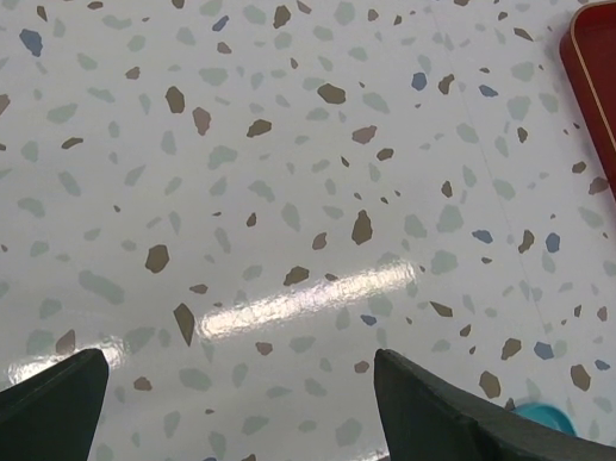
[INFO] the red tray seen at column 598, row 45 left-right relation to gripper: Right
[INFO] remaining end effector advance to the red tray: 314 mm
